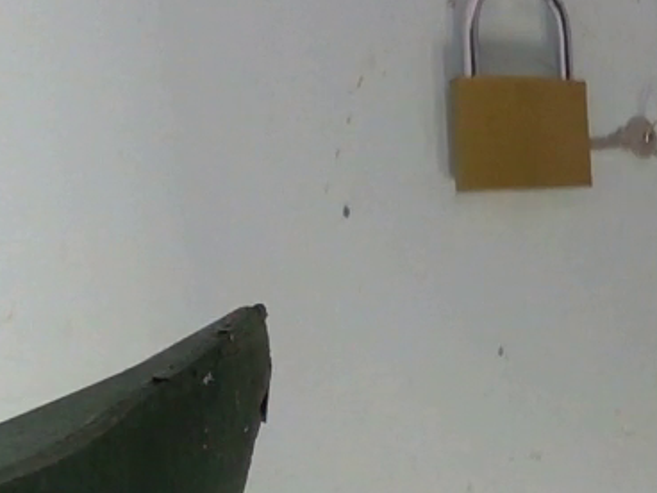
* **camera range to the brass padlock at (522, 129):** 12.9 in
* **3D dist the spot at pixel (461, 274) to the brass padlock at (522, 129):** 2.7 in
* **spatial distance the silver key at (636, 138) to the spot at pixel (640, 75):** 1.3 in
